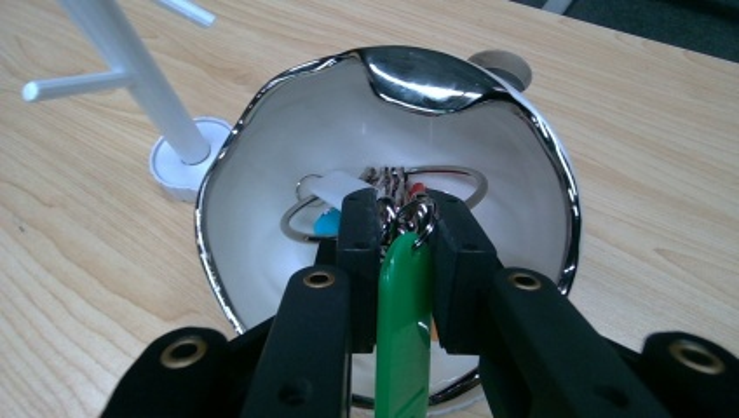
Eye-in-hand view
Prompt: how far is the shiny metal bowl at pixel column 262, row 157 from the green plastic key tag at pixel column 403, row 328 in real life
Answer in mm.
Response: about 109 mm

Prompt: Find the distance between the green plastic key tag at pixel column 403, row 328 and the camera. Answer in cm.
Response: about 8.2 cm

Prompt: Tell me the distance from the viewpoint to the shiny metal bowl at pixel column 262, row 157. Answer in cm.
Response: about 16.4 cm

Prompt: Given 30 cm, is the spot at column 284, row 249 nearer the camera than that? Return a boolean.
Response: true

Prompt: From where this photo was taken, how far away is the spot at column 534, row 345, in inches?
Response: about 2.2 in

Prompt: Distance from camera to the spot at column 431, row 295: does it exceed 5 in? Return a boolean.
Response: false

